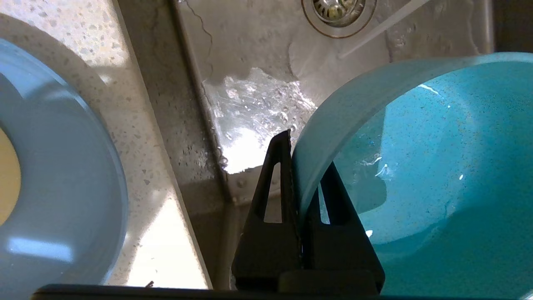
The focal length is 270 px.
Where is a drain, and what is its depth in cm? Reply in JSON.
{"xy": [337, 17], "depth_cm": 40.2}
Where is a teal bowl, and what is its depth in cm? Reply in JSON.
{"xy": [421, 129], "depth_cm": 13.4}
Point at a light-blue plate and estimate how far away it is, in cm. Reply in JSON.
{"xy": [63, 228], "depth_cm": 17.7}
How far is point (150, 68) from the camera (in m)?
0.205
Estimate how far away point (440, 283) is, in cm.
12.5
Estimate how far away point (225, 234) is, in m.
0.334
